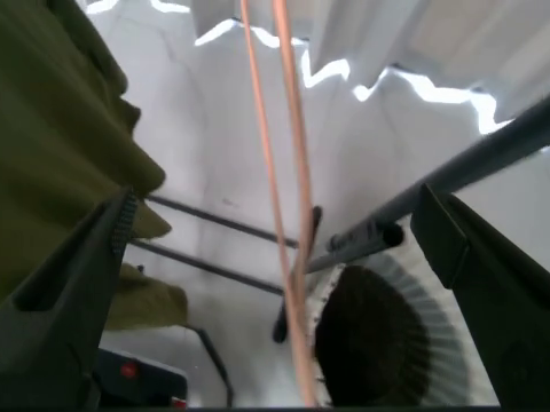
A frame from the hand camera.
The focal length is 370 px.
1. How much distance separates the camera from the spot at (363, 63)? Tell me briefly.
It's roughly 1.131 metres from the lens.
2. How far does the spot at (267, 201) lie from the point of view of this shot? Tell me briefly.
I'd say 1.126 metres.
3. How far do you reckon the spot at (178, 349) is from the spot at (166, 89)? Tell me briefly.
Close to 0.811 metres.
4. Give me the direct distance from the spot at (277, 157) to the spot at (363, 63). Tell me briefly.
Estimated: 0.380 metres.
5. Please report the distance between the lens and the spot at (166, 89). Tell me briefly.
The depth is 1.188 metres.
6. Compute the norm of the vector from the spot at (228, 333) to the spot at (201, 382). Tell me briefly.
Estimated: 0.153 metres.
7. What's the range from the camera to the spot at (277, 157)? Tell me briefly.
Approximately 1.156 metres.
